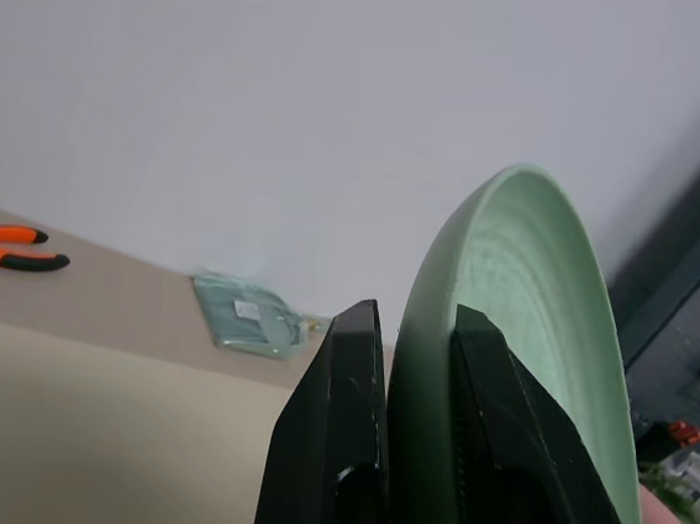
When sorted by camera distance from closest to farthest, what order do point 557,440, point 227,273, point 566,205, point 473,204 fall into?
point 557,440, point 473,204, point 566,205, point 227,273

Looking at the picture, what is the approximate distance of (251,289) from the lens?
64.1 centimetres

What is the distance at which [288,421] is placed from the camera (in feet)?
0.218

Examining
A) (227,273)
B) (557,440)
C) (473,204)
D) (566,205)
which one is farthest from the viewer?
(227,273)

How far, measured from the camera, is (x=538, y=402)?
0.067 m

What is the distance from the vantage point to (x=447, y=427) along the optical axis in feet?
0.228

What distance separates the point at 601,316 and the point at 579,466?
0.165 m

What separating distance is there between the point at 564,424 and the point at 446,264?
0.034m

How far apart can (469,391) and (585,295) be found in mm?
160

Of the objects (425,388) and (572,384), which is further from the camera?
(572,384)

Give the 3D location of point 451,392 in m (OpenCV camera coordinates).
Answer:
(0.015, 0.020, 0.073)

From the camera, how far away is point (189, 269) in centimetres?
60.6

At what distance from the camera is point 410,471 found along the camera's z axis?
0.071 metres

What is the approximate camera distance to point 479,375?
6.8 cm

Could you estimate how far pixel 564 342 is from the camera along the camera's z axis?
208 mm

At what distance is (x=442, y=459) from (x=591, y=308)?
165 mm

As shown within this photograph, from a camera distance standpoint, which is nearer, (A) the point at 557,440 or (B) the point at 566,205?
(A) the point at 557,440

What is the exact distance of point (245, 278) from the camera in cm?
65.2

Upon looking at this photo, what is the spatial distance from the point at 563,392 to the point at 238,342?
0.387m

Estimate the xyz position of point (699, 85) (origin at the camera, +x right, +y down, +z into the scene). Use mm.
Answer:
(613, -311, 838)

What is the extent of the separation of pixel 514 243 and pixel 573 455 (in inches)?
4.88

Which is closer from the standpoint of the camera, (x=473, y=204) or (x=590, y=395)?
(x=473, y=204)

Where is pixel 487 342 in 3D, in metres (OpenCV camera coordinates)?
(0.021, 0.013, 0.075)
